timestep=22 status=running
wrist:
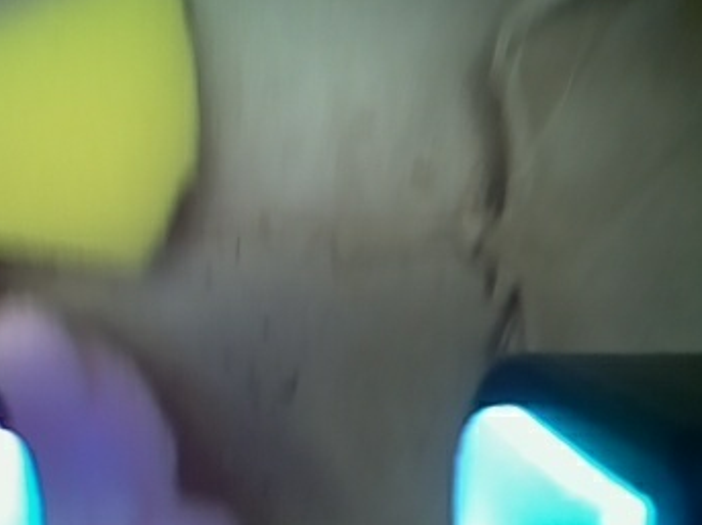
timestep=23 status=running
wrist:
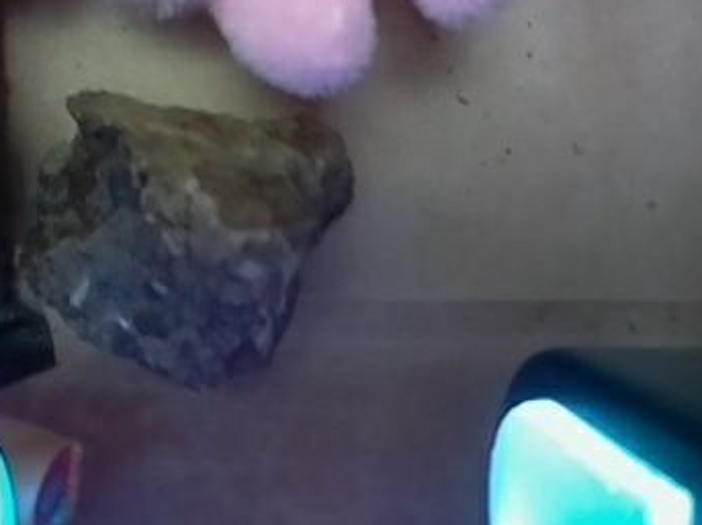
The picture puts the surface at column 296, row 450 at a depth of 8.9 cm.
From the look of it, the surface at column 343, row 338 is 8.9 cm from the camera.
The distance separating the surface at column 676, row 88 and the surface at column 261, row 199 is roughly 5.7 cm.
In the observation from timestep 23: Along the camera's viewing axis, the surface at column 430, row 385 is 9.1 cm out.
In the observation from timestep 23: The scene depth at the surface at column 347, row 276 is 8.8 cm.
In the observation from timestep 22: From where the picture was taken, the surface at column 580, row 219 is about 12.0 cm away.
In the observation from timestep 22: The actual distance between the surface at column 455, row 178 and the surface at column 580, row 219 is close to 2.1 cm.
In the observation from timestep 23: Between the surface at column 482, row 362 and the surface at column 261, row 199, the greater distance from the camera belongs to the surface at column 482, row 362.
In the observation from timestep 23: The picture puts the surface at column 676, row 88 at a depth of 8.9 cm.
